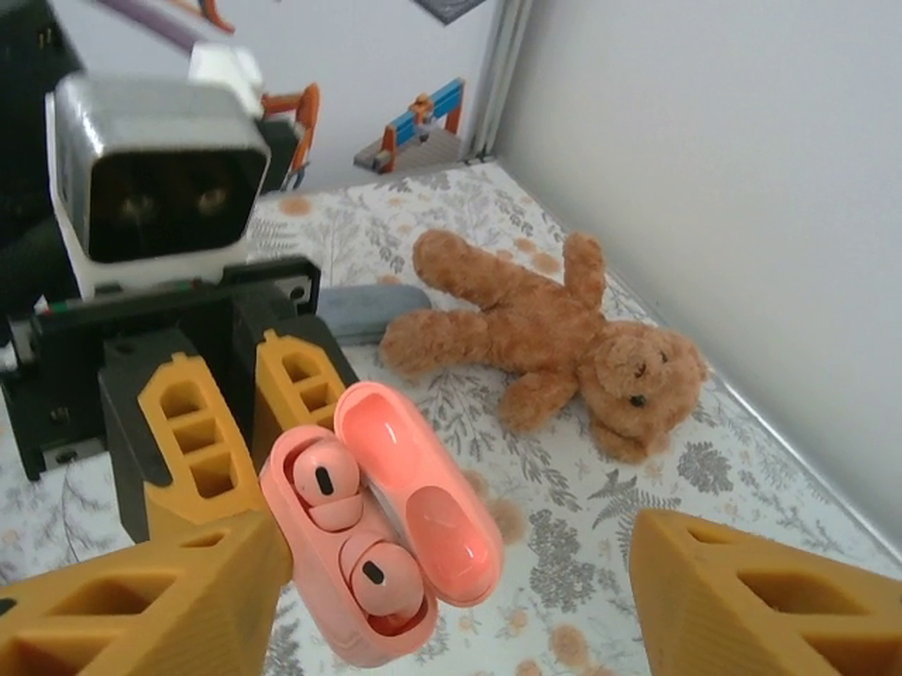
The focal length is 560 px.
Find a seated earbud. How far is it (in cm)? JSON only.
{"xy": [327, 471], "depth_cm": 13.0}
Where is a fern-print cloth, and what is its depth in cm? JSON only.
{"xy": [558, 616], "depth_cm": 43.8}
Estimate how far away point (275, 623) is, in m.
0.40
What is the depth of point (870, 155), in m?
0.50
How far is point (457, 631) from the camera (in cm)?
41.7
